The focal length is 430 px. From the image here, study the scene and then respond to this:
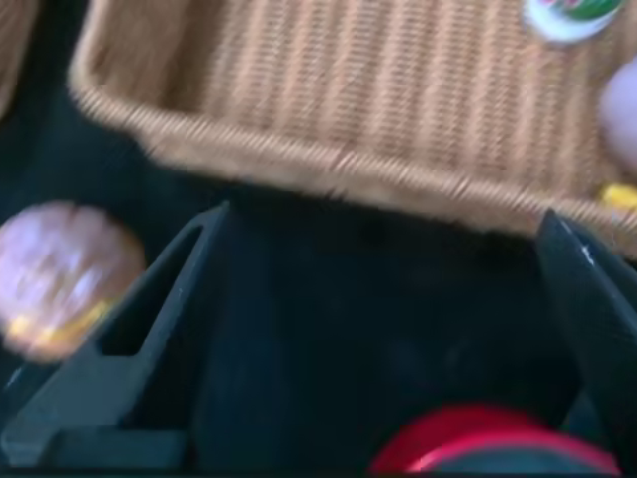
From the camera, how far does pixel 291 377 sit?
0.246 meters

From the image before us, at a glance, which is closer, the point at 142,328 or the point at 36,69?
the point at 142,328

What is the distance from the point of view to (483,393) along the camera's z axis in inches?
9.17

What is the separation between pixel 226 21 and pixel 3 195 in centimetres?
17.7

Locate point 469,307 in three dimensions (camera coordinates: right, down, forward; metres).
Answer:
(0.087, 0.039, 0.241)

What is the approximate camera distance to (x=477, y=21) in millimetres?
259

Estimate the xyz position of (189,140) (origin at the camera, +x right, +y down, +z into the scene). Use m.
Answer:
(-0.059, -0.046, 0.205)

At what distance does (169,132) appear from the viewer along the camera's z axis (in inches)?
8.06

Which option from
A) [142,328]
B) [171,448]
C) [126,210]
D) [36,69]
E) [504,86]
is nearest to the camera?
[171,448]

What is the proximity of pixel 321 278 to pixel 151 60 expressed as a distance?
158 mm

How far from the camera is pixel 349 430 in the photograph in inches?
9.37

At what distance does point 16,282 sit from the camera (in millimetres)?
218

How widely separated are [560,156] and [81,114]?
298 mm

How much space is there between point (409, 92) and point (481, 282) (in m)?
0.122

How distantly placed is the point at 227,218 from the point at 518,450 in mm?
153

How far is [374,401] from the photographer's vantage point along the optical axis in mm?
239

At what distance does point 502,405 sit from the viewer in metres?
0.231

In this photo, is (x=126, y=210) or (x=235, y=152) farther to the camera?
(x=126, y=210)

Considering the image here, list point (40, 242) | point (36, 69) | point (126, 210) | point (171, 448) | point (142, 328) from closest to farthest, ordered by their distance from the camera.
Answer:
point (171, 448) < point (142, 328) < point (40, 242) < point (126, 210) < point (36, 69)

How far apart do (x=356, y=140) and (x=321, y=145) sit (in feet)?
0.069

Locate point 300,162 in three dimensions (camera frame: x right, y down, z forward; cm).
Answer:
(-0.8, -3.5, 19.8)

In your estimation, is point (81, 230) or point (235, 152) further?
point (81, 230)

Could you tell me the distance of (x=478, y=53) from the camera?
0.844 ft
